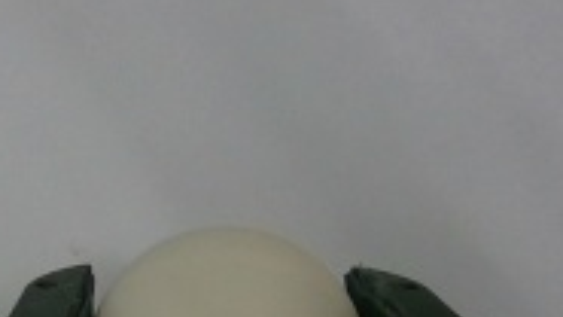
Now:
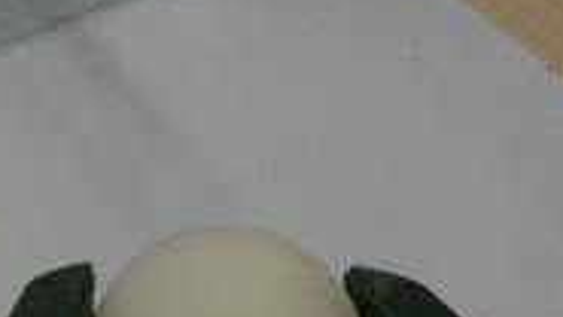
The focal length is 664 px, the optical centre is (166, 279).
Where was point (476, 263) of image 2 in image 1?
out of view
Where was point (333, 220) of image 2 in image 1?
[489, 16]
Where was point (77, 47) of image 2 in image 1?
out of view
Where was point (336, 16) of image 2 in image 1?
out of view
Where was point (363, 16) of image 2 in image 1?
out of view
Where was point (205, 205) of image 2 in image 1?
out of view
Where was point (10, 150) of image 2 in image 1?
out of view
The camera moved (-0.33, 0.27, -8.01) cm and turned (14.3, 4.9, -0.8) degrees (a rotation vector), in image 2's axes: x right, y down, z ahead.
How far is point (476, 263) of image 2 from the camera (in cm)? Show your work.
In image 1: out of view, so can't triangulate
Estimated depth ≈ 22.5 cm
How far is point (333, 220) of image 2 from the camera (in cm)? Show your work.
In image 1: (489, 16)
Lens distortion: small
Corrected for the turn = (489, 16) rotated by (-14.3, -4.9, 0.8) degrees = (406, 203)
Parallax in x = 406 − 333 = 73 px
Pixels from centre = 406 − 166 = 240 px
Depth = (focal length × move right − pixels from centre × move ahead) ÷ parallax = (664 × (-0.33) − 240 × (-8.01)) ÷ 73 = (-219.12 − (-1922.4)) ÷ 73 = 1703.28 ÷ 73 = 23.3 cm
